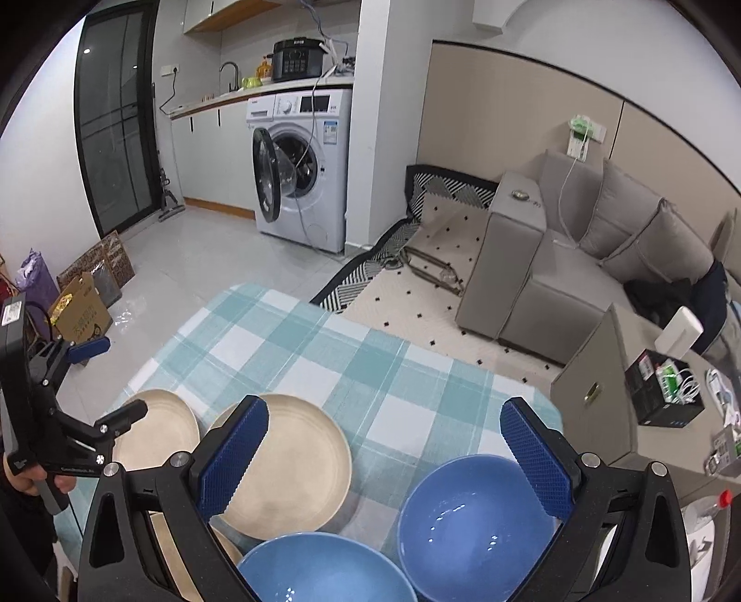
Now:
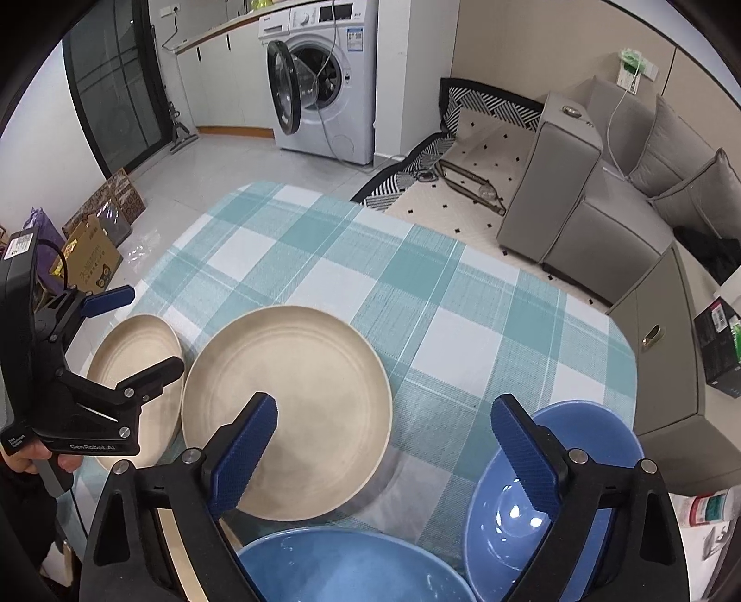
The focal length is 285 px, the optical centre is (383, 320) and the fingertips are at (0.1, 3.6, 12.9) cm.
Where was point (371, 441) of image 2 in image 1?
[338, 487]
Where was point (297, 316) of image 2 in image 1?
[282, 402]
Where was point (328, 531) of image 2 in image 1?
[312, 535]
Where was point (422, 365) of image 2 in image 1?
[373, 435]
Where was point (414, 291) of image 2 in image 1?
[369, 382]
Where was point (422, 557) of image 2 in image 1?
[384, 563]
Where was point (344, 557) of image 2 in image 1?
[323, 562]
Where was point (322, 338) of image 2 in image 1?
[300, 416]
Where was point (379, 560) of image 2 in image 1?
[347, 562]
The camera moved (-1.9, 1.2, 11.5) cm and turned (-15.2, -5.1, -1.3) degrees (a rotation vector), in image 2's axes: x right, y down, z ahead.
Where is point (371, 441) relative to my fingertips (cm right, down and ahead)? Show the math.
In image 1: (338, 487)
Lens distortion: too large to triangulate
Depth by eye ≈ 22.0 cm
Right of the camera ≈ -1.0 cm
Down from the camera ≈ 10.0 cm
From the fingertips = (right, down, depth) - fingertips = (-1.0, 10.0, 22.0) - (0.1, 3.6, 12.9) = (-1.1, 6.4, 9.1) cm
Is that point where the fingertips would close? no
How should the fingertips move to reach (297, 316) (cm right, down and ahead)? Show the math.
In image 1: (282, 402)
Lens distortion: too large to triangulate
Depth by eye ≈ 27.1 cm
Right of the camera ≈ -8.5 cm
Down from the camera ≈ -0.3 cm
From the fingertips = (right, down, depth) - fingertips = (-8.5, -0.3, 27.1) - (0.1, 3.6, 12.9) = (-8.6, -3.9, 14.2) cm
Is that point where the fingertips would close? no
